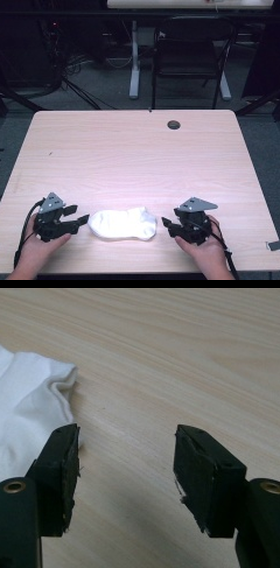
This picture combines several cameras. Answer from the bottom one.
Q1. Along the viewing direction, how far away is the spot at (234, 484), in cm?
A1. The depth is 7.2 centimeters.

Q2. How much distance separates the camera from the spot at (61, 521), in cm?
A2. 6.9 centimeters from the camera.

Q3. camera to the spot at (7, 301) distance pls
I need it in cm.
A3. 23.0 centimeters from the camera.

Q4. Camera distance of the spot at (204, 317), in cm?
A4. Estimated at 21.4 centimeters.

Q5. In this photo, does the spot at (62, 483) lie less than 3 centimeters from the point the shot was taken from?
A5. Nope.

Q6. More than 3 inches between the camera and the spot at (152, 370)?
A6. Yep.

